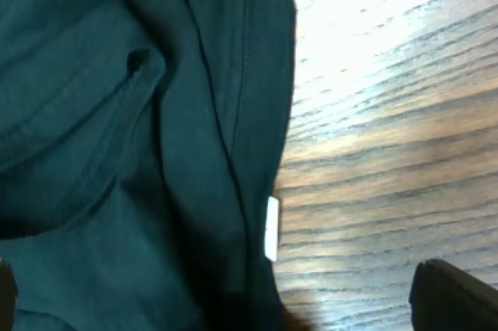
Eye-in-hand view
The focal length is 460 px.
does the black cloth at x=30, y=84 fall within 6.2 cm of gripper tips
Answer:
No.
